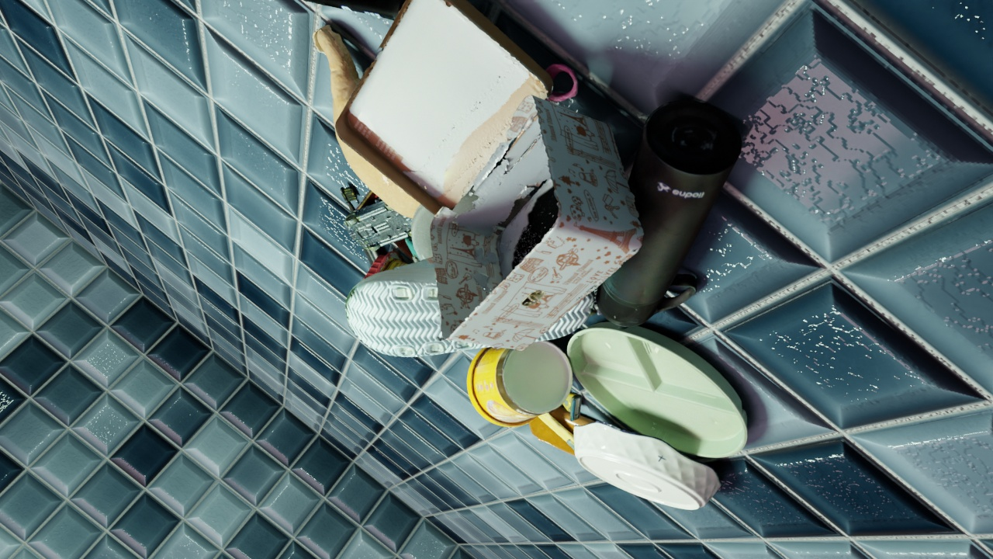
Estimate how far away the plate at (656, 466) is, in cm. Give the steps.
Endpoints: (573, 440), (716, 491)
Physical size: about 20.5 cm
Apparent size = sqrt((716 - 573)^2 + (491 - 440)^2) = 152 px
Focal length: about 710 px
Distance from the camera = focal length * physical size / apparent size = 710 * 20.5 / 152 = 95.8 cm
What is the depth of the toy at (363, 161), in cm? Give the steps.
Endpoints: (313, 38), (415, 215)
Physical size: about 20.7 cm
Apparent size = sqrt((415 - 313)^2 + (215 - 38)^2) = 204 px
Distance from the camera = focal length * physical size / apparent size = 710 * 20.7 / 204 = 72.0 cm
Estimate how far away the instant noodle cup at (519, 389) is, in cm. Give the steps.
Endpoints: (466, 384), (572, 384)
Physical size: about 13.6 cm
Apparent size = 572 - 466 = 106 px
Distance from the camera = focal length * physical size / apparent size = 710 * 13.6 / 106 = 91.1 cm
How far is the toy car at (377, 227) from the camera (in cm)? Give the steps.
Endpoints: (344, 222), (411, 222)
Physical size: about 8.3 cm
Apparent size = 411 - 344 = 67 px
Distance from the camera = focal length * physical size / apparent size = 710 * 8.3 / 67 = 88.0 cm
